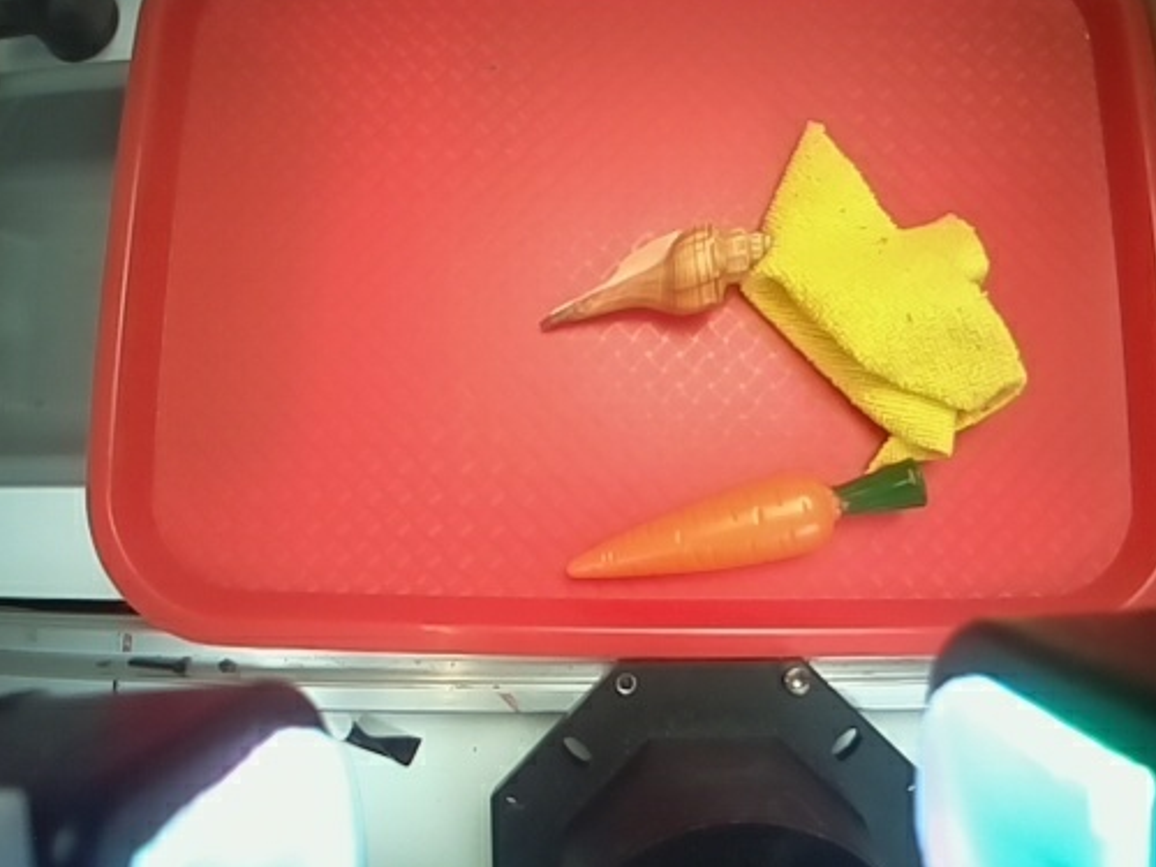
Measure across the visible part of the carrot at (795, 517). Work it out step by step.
Real span ≈ 12.6 cm
Edge pixels: (572, 559), (926, 493)
Span in pixels = √((926 − 572)² + (559 − 493)²) = 360 px
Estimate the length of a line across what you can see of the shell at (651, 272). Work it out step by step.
Real span ≈ 2.6 cm
Edge pixels: (647, 242), (657, 313)
Span in pixels = √((657 − 647)² + (313 − 242)²) = 72 px
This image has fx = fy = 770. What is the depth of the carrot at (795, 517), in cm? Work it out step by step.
Depth = focal length × real span ÷ span in pixels = 770 × 12.6 ÷ 360 = 26.9 cm
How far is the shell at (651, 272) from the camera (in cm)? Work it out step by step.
Depth = focal length × real span ÷ span in pixels = 770 × 2.6 ÷ 72 = 27.8 cm
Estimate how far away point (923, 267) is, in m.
0.253
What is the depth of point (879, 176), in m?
0.301
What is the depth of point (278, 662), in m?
0.284
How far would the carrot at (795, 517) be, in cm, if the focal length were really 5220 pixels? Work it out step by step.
Depth = focal length × real span ÷ span in pixels = 5220 × 12.6 ÷ 360 = 182.7 cm
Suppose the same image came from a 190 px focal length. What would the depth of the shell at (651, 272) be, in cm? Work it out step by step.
Depth = focal length × real span ÷ span in pixels = 190 × 2.6 ÷ 72 = 6.9 cm
